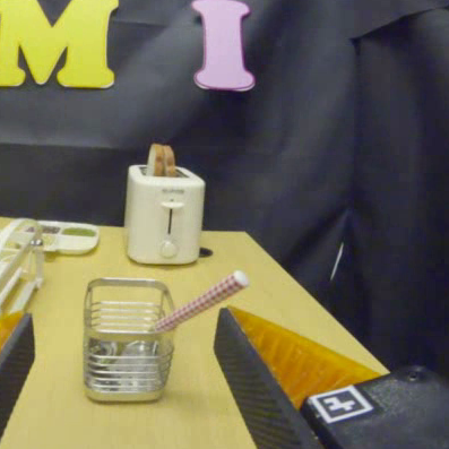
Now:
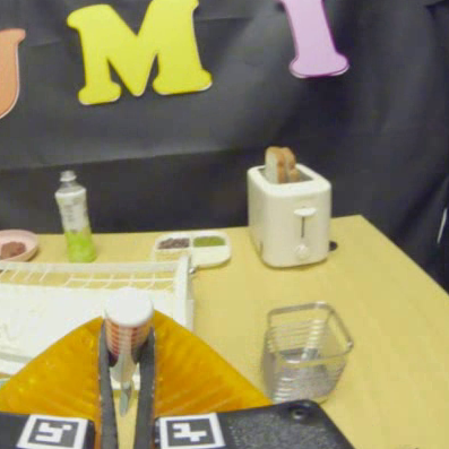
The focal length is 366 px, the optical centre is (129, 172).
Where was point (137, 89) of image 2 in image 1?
[41, 78]
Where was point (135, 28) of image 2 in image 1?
[52, 20]
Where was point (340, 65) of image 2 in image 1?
[247, 81]
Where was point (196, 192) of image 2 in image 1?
[80, 189]
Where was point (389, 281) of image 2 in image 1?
[262, 290]
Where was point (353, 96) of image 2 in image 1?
[256, 115]
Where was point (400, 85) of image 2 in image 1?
[311, 109]
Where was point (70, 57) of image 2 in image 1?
out of view
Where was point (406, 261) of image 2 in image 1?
[287, 275]
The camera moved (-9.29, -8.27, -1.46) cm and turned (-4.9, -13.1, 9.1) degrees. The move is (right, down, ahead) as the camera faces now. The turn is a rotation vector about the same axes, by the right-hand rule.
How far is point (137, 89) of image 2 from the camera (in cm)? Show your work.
Same point in image 1: (41, 78)
Lens distortion: too large to triangulate
Estimated depth ≈ 86.6 cm
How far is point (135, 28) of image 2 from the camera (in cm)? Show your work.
Same point in image 1: (52, 20)
Lens distortion: too large to triangulate
Estimated depth ≈ 82.8 cm
